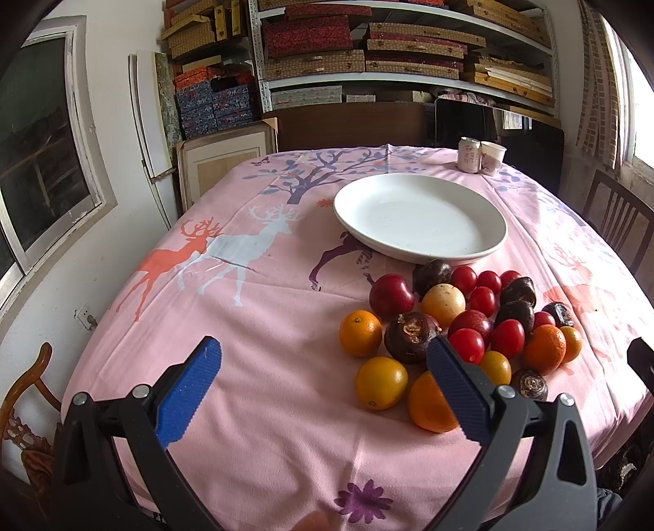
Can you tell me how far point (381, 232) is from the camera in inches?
13.09

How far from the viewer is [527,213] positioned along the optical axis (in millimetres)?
367

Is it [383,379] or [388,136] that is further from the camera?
[388,136]

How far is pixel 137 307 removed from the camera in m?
0.24

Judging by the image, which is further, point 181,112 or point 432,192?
point 181,112

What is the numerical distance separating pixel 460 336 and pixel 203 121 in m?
1.72

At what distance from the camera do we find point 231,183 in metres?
0.57

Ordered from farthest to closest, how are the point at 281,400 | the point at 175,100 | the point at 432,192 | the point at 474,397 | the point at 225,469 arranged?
1. the point at 175,100
2. the point at 432,192
3. the point at 281,400
4. the point at 225,469
5. the point at 474,397

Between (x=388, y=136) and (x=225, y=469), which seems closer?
(x=225, y=469)

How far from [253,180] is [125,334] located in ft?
1.52

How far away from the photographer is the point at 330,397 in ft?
0.55

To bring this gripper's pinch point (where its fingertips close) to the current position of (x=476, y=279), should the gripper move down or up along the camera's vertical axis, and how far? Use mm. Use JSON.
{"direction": "up", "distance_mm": 24}

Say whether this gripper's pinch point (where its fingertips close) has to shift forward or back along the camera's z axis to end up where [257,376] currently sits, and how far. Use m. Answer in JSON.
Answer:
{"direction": "forward", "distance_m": 0.056}

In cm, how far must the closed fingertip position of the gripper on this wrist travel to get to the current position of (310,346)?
8.6

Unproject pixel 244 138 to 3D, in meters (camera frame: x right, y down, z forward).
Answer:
(-0.442, -0.726, 1.218)

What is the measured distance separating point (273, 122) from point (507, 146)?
52.79 inches

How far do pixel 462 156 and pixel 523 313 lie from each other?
0.54m

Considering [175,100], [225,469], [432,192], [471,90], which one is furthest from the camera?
[175,100]

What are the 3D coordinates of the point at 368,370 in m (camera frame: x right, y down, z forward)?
(0.029, 0.067, 0.156)

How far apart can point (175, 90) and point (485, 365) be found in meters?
1.92

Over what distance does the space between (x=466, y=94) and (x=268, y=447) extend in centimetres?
169.0

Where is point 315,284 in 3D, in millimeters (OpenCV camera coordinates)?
(-9, 17, 274)

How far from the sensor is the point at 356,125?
119.2cm

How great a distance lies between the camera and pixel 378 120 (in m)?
1.16

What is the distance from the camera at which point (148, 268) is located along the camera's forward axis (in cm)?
30.6

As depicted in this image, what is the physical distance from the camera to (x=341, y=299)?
0.25 m

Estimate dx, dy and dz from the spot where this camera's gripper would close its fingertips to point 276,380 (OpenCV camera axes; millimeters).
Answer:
(-37, 53, 52)
